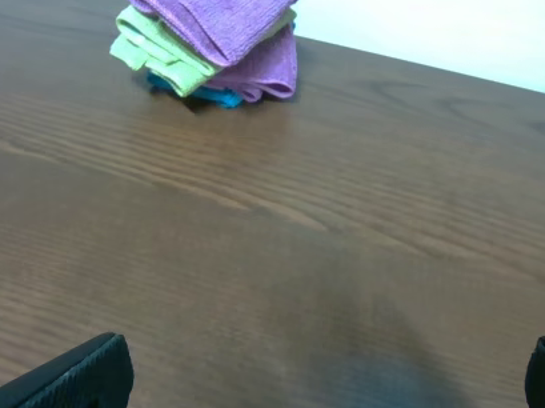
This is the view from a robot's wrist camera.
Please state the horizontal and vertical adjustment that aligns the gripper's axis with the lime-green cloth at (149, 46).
The offset is 6.0 inches left and 1.2 inches up.
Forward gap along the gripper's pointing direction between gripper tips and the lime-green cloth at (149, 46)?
12.8 inches.
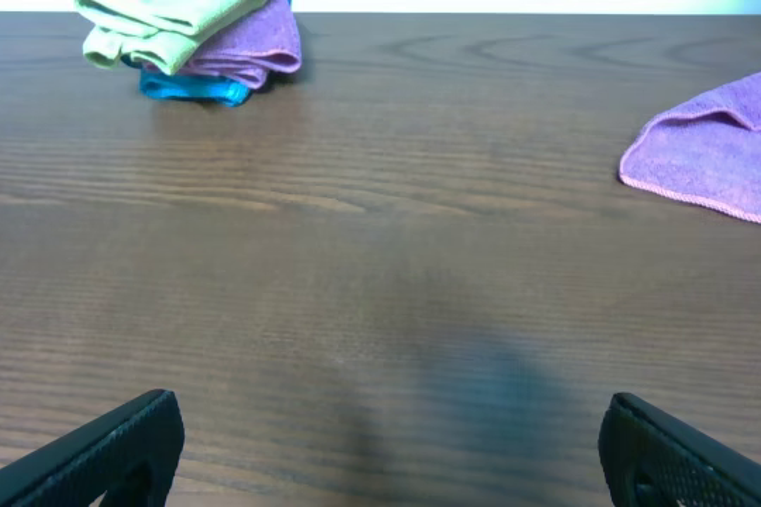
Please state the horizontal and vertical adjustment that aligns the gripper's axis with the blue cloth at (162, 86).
The offset is 8.0 inches left and 1.1 inches up.
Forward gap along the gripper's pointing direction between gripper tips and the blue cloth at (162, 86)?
14.4 inches.
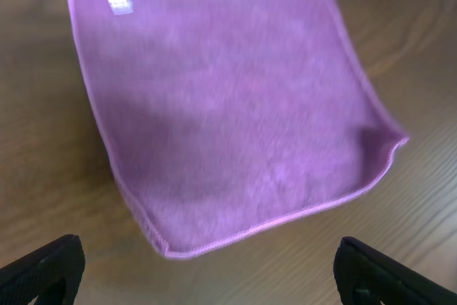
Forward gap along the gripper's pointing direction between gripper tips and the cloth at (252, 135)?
7.2 inches.
